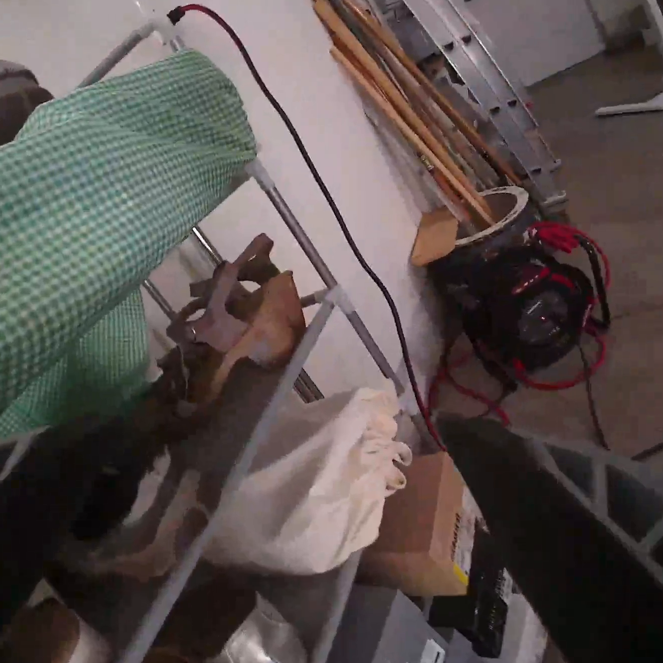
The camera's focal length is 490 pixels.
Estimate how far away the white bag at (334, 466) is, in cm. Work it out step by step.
Actual size: about 23.3 cm
Edge pixels: (260, 571), (389, 390)
Size in pixels = sqrt((389 - 260)^2 + (571 - 390)^2) = 222 px
Depth = focal length * actual size / size in pixels = 490 * 23.3 / 222 = 51.4 cm
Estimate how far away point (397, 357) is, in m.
1.303
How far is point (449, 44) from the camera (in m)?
1.769
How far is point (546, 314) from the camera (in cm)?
118.5
